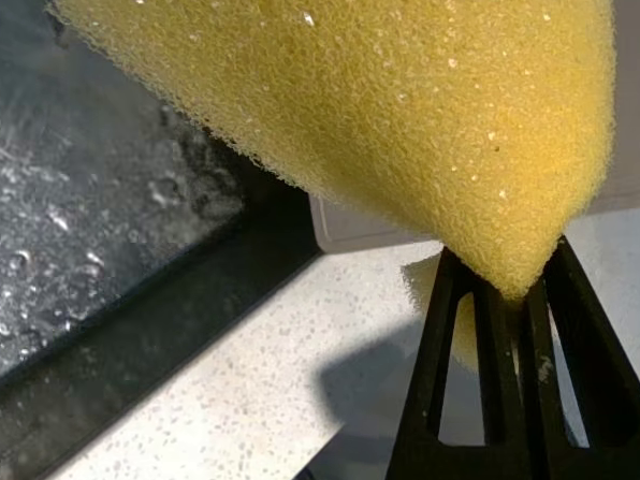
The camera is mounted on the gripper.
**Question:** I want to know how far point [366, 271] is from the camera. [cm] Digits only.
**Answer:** 50

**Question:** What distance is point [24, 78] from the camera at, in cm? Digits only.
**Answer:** 61

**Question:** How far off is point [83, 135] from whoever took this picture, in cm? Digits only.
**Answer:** 63

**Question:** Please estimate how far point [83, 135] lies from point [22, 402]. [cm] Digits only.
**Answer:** 22

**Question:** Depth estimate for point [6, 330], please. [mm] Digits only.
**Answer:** 575

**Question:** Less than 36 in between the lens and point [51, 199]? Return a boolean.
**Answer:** true

